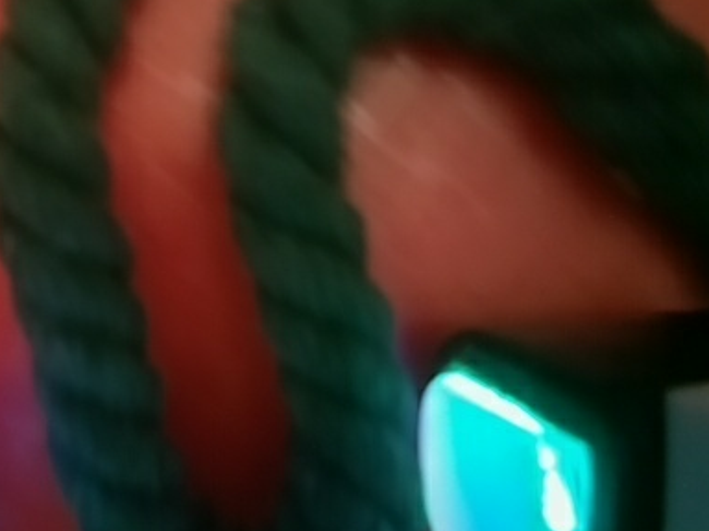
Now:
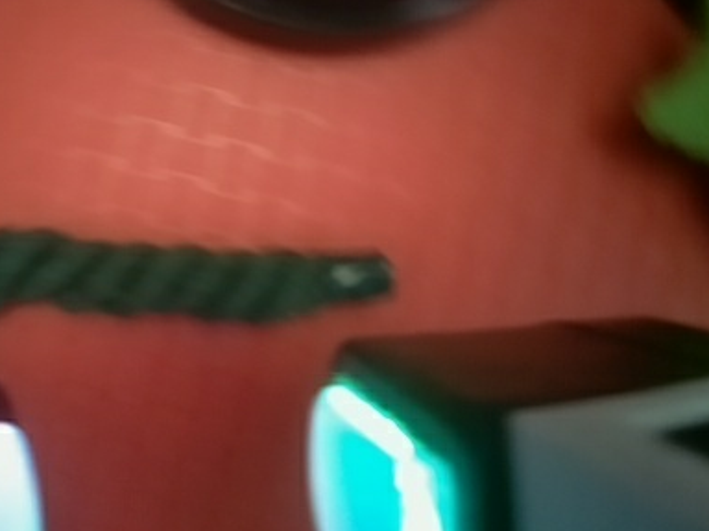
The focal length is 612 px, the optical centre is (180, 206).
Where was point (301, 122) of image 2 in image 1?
out of view
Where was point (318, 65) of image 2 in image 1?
out of view
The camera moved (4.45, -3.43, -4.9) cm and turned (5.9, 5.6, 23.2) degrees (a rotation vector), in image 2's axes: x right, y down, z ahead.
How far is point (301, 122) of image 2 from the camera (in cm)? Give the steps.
Match in image 1: out of view, so can't triangulate
Depth by eye ≈ 11.2 cm
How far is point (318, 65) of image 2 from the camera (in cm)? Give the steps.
Match in image 1: out of view, so can't triangulate
Depth by eye ≈ 11.3 cm
